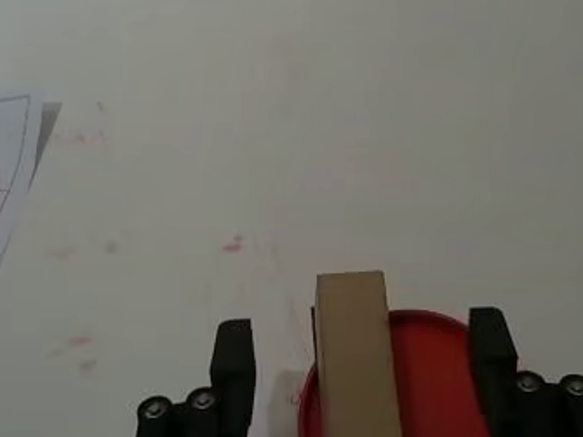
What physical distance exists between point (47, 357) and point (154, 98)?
0.362 ft

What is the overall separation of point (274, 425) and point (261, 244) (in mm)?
63

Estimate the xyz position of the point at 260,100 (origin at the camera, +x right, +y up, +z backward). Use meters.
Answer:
(-0.012, 0.049, -0.279)

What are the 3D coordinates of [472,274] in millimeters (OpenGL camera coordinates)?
(62, -19, -233)

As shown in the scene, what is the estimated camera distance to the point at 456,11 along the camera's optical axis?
0.290 metres

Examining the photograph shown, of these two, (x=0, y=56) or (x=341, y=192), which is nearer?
(x=341, y=192)

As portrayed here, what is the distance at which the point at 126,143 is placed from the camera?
274 mm

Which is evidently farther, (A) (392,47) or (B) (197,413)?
(A) (392,47)

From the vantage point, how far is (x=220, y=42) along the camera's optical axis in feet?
0.968

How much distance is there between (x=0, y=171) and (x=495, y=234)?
0.187 m

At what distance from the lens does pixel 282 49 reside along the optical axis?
29.0cm

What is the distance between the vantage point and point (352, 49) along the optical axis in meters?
0.287

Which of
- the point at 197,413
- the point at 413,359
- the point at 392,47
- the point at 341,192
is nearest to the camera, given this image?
the point at 197,413

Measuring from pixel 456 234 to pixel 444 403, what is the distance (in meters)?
0.070

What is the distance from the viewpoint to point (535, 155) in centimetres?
25.5

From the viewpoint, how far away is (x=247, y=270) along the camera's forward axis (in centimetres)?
24.1

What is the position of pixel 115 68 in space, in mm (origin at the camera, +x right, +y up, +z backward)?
(-74, 64, -293)

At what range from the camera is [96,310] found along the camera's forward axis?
237mm

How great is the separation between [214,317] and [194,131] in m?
0.080

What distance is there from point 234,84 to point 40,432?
0.147m

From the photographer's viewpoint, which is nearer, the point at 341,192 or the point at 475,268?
the point at 475,268

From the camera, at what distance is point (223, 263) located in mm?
243

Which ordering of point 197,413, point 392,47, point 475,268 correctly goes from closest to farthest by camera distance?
point 197,413 < point 475,268 < point 392,47
